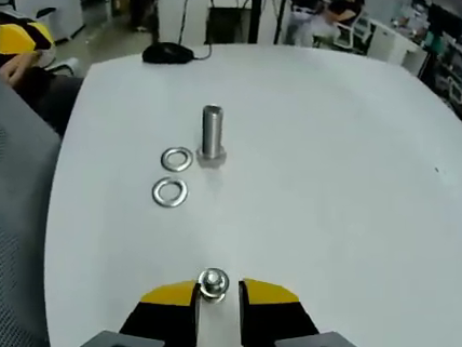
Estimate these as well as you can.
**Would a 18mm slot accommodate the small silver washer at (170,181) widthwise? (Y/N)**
N

